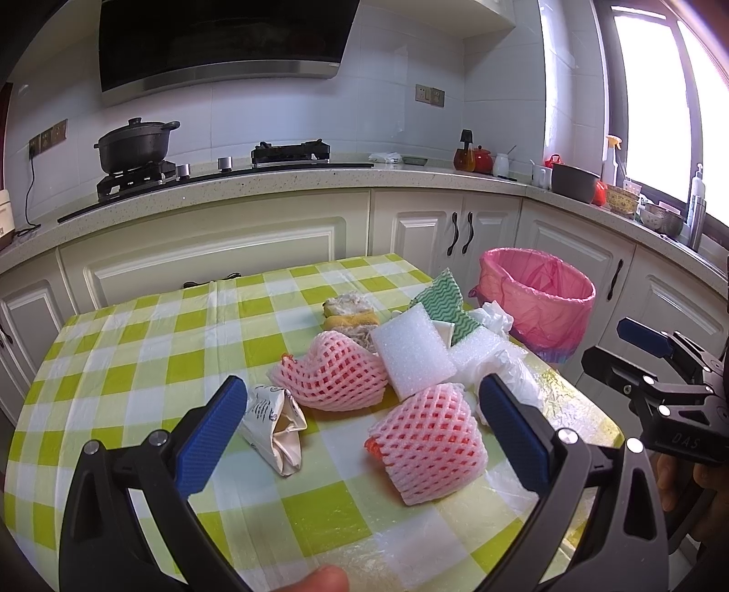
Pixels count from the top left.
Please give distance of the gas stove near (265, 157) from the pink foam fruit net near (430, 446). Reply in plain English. The distance is about 739 mm.
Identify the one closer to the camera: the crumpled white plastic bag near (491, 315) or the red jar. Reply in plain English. Looks like the crumpled white plastic bag.
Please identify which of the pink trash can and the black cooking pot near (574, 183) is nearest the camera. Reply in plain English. That would be the pink trash can.
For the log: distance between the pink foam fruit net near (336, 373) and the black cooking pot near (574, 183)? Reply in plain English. approx 912 mm
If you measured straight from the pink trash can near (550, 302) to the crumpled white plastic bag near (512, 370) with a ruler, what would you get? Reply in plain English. My estimate is 198 mm.
